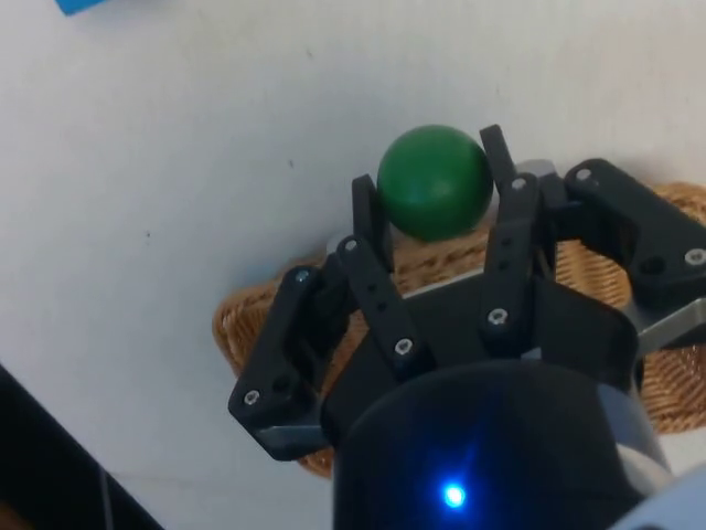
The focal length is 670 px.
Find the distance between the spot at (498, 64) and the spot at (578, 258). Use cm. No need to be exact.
About 14 cm.
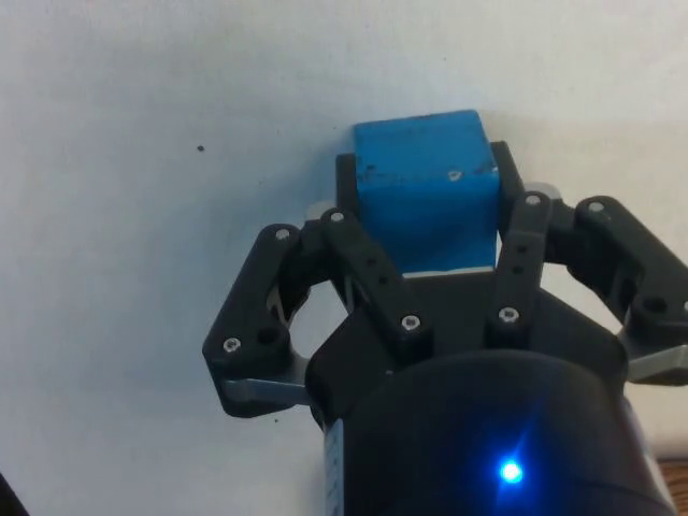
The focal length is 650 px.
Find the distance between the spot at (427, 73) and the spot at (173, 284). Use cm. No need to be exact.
About 16 cm.
